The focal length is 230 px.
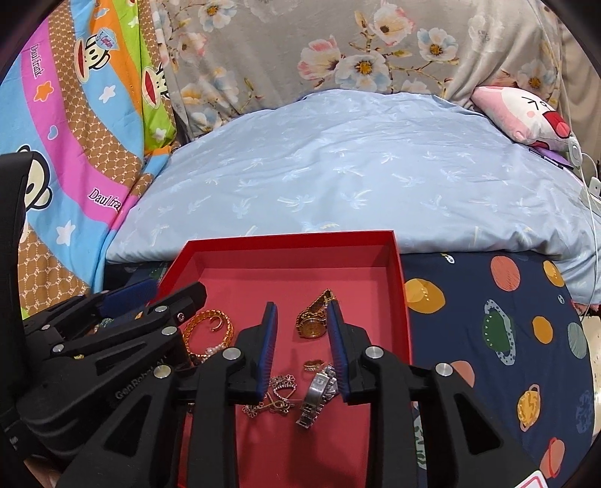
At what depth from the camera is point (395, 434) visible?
0.138 feet

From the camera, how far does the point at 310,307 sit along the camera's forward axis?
0.209m

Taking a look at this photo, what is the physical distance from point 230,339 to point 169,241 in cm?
18.3

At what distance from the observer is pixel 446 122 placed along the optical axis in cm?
54.0

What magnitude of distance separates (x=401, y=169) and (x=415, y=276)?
200mm

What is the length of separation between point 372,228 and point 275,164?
0.846ft

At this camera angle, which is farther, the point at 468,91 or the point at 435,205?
the point at 468,91

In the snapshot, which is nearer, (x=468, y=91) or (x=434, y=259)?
(x=434, y=259)

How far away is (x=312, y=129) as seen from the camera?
1.882ft

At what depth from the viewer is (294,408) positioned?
153 millimetres

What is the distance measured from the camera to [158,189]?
479mm

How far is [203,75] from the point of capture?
71.4 cm

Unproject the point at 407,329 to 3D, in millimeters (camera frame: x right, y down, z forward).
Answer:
(69, 50, 135)

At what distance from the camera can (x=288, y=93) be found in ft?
2.622

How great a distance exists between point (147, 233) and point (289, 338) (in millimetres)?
304

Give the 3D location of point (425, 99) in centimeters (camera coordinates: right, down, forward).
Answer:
(48.3, -59.9, 66.7)

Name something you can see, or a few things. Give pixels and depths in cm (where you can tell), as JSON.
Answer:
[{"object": "planet-print sheet", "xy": [488, 319], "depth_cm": 16.3}, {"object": "gold watch", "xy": [314, 319], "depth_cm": 19.7}, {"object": "silver watch", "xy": [317, 394], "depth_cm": 14.0}, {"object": "silver tiara brooch", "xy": [276, 394], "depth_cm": 16.1}, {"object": "small gold ring", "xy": [314, 365]}]

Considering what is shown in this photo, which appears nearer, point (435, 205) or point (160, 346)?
point (160, 346)
